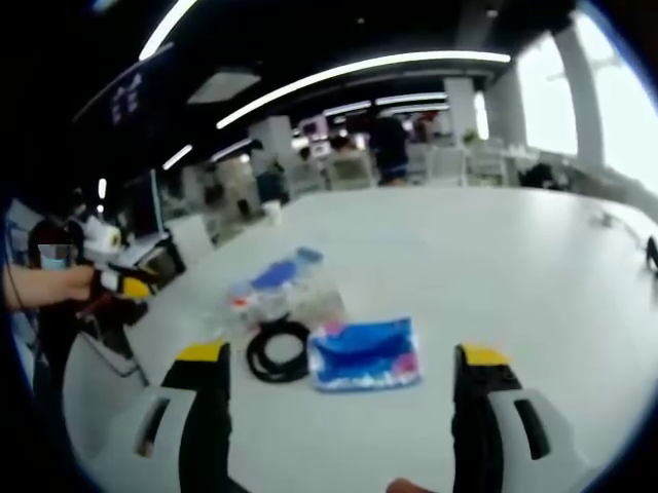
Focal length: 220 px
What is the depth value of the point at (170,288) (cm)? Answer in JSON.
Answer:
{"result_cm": 55.2}
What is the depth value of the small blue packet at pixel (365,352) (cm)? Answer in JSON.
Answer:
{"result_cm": 24.8}
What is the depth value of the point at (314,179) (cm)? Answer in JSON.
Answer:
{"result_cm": 298.4}
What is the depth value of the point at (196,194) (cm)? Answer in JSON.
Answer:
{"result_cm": 416.3}
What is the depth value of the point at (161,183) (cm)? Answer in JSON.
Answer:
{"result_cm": 354.8}
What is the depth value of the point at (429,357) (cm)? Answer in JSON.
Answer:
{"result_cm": 23.9}
